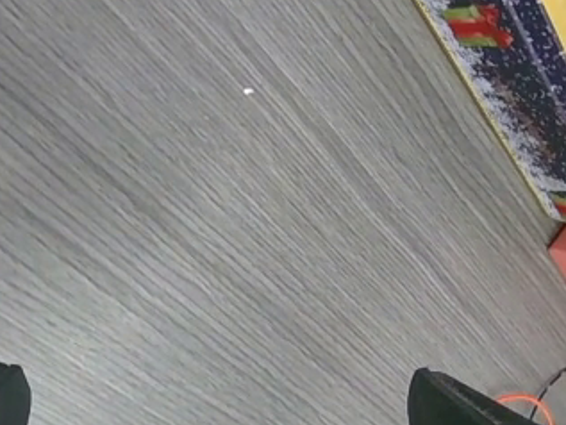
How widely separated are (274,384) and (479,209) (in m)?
0.126

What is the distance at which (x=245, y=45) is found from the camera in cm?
25.2

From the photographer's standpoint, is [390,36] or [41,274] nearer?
[41,274]

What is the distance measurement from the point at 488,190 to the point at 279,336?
0.402 ft

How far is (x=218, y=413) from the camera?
27.5 cm

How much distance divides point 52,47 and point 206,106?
5.5 cm

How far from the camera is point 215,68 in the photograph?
0.247 metres

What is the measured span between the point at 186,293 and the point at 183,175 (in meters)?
0.044

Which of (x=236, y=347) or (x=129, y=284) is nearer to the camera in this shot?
(x=129, y=284)

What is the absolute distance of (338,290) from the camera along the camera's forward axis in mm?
296

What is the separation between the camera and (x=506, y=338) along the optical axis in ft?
1.184

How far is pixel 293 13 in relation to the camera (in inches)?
10.22

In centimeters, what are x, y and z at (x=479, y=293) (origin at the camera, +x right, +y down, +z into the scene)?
(9.4, 4.0, 34.3)

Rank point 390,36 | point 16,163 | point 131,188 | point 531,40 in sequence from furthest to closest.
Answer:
point 390,36 → point 531,40 → point 131,188 → point 16,163

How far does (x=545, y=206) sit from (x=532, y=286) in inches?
1.68

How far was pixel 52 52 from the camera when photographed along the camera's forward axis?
21.7 centimetres

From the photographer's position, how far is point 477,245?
0.335m

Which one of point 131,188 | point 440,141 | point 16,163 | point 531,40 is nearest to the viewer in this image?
point 16,163

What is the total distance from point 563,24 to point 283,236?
6.42 inches

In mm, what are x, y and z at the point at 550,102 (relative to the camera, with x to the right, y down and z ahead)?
(101, -41, 279)

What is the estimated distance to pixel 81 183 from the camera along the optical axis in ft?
0.750

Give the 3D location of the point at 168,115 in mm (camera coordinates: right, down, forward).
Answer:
(-39, -32, 241)
